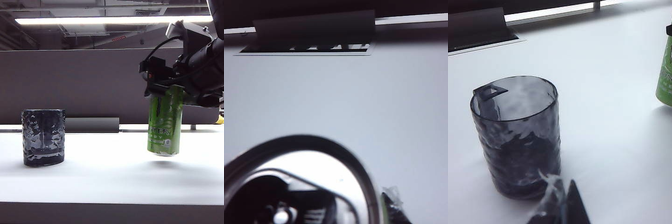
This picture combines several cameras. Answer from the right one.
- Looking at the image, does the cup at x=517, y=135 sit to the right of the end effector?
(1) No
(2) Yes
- 1
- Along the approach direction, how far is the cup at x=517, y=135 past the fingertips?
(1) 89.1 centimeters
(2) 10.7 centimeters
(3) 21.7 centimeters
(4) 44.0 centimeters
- 2
